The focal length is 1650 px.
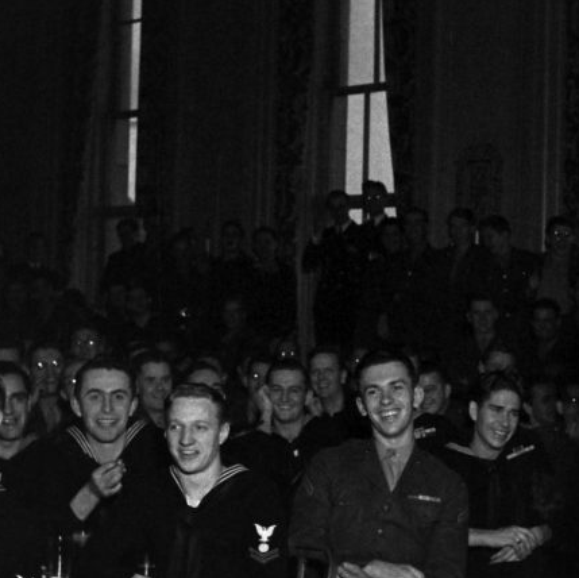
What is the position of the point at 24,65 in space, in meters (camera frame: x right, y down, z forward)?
(-2.31, -1.96, 14.50)

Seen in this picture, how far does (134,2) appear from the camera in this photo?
45.1 ft

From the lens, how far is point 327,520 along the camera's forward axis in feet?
16.1

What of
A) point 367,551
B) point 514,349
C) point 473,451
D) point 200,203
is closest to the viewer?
point 367,551

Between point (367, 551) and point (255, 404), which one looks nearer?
point (367, 551)

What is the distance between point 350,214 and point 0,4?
185 inches

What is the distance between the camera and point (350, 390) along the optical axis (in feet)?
23.9

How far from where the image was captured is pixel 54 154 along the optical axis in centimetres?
1420

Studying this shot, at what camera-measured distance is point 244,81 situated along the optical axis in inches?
493

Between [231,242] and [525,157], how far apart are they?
6.81ft

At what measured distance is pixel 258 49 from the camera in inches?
489

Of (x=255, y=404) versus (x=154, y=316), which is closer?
(x=255, y=404)

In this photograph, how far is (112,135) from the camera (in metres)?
13.9

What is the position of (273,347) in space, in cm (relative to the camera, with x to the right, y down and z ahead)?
(-9, 31, 887)

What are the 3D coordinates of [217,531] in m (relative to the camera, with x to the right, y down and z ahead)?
(-0.18, 0.62, 4.28)

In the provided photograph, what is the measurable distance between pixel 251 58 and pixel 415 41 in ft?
5.28

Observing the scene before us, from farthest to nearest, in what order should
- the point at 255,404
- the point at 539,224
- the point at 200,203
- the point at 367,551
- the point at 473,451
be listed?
the point at 200,203 → the point at 539,224 → the point at 255,404 → the point at 473,451 → the point at 367,551

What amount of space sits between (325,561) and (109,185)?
10032mm

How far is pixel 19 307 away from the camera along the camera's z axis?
1199cm

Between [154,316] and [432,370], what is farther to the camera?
[154,316]

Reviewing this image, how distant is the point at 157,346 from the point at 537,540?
7.55 feet

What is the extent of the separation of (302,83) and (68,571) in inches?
335

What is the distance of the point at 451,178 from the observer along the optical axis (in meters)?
11.0
